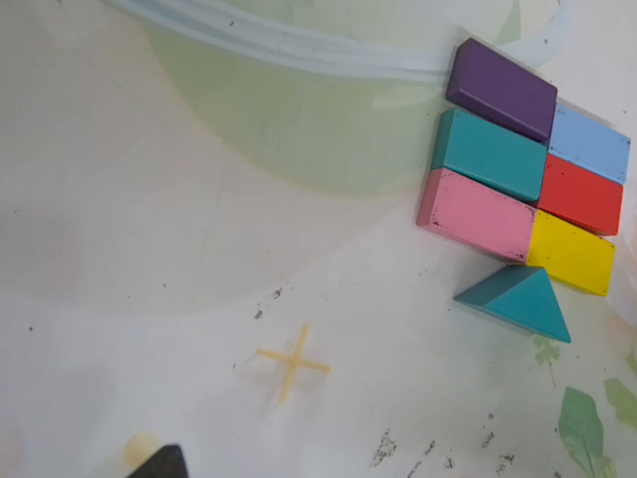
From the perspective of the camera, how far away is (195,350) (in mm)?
211

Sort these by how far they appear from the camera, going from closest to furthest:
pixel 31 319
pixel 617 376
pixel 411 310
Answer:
pixel 31 319 < pixel 411 310 < pixel 617 376

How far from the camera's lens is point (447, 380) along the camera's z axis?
0.773 feet

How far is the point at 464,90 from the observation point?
8.88 inches

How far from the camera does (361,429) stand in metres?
0.225

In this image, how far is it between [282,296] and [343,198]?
0.050 metres

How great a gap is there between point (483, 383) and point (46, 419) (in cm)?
18.5

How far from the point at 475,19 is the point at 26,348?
0.245m

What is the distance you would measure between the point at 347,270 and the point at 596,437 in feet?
0.591

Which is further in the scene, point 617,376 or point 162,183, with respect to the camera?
point 617,376

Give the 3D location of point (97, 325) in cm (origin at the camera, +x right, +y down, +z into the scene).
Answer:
(-7.9, 3.0, 20.5)

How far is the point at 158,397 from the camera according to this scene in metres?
0.208

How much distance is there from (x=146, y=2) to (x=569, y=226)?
22.5cm

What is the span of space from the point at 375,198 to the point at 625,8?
220mm

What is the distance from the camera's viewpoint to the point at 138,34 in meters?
0.208

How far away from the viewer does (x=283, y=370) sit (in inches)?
8.59

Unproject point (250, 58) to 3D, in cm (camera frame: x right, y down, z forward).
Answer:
(-2.7, -7.6, 21.8)

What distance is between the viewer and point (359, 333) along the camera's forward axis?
22.6cm

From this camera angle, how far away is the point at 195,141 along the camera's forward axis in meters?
0.212

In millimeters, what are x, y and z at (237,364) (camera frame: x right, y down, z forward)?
(-30, 49, 214)

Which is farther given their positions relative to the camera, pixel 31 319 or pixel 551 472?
pixel 551 472

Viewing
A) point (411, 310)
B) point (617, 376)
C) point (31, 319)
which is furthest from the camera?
point (617, 376)

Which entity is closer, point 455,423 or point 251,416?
point 251,416
